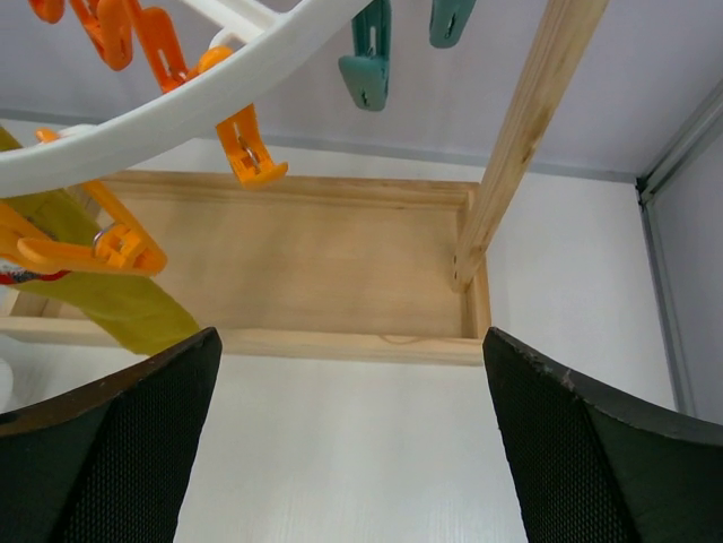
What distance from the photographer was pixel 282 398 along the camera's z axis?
51.0 centimetres

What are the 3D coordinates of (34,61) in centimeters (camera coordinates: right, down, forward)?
(-48.4, -31.6, 64.7)

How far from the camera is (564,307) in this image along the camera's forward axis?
56.3cm

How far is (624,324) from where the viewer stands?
552 millimetres

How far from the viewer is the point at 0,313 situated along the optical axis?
19.93 inches

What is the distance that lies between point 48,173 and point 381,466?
439 millimetres

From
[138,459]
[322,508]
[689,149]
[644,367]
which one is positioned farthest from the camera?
[689,149]

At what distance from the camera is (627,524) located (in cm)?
7.2

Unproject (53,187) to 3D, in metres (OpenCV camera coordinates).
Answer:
(-0.089, -0.025, 0.126)

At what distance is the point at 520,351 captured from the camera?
0.120 m

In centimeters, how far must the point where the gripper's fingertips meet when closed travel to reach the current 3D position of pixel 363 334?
34.6

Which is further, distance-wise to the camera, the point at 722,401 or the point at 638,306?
the point at 638,306

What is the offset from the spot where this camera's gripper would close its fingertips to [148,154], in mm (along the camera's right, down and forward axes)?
(-57, -55, -24)

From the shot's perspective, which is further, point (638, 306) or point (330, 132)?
point (330, 132)

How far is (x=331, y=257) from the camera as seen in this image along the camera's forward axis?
0.592m

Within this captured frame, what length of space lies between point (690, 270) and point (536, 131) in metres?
0.406

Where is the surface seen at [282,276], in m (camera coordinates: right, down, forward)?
(-0.102, 0.002, 0.579)

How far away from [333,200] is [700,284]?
484mm

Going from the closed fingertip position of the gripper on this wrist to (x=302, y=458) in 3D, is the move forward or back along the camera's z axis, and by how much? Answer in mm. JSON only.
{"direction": "forward", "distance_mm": 331}

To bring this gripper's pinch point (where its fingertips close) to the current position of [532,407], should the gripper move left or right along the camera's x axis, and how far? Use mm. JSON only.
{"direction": "right", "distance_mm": 46}

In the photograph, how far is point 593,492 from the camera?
0.267 ft

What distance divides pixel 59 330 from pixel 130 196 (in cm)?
22.4

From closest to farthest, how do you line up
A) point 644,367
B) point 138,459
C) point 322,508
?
point 138,459
point 322,508
point 644,367

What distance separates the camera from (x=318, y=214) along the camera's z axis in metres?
0.624

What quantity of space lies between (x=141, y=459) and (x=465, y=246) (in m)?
0.442

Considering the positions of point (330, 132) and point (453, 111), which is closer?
point (453, 111)

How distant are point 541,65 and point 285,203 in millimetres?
413
